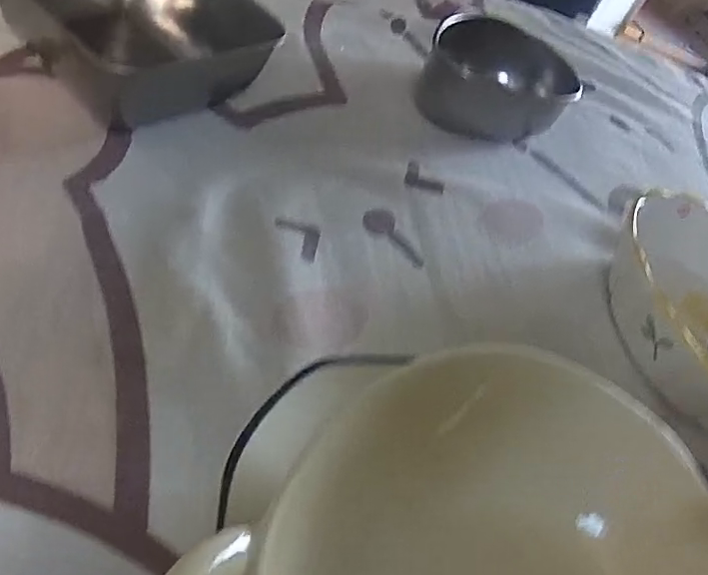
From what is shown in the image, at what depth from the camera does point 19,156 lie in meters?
0.298

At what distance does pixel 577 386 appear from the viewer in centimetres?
23.4

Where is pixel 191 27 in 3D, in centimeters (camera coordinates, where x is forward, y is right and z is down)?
(38.8, -8.4, -14.6)

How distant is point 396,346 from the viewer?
0.308 metres

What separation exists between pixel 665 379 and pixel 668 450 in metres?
0.128

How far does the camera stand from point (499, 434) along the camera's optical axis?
229 mm

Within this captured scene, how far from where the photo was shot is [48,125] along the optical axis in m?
0.317

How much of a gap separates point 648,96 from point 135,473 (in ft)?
1.828

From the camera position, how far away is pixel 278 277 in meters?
0.306

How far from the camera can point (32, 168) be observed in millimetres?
296

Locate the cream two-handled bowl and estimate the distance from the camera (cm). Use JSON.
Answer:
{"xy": [498, 526], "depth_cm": 23.0}

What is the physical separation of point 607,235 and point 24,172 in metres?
0.321

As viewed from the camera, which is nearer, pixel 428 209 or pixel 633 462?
pixel 633 462

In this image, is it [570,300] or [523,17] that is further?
[523,17]

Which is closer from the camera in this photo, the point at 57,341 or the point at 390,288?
the point at 57,341

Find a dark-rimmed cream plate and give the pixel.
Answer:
[289, 416]

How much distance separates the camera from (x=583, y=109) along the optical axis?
53.2 centimetres

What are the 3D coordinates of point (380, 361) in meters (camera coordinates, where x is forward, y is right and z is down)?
(0.292, 0.011, 0.029)

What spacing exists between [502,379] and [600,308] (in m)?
0.180
